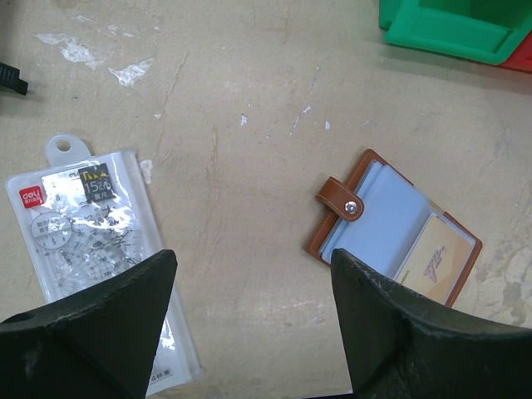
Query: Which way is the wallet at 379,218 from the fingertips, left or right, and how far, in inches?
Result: 4.0 to the right
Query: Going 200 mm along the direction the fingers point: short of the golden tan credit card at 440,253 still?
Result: No.
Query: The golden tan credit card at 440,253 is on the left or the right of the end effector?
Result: right
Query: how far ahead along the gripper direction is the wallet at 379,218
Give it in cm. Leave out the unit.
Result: 9.2
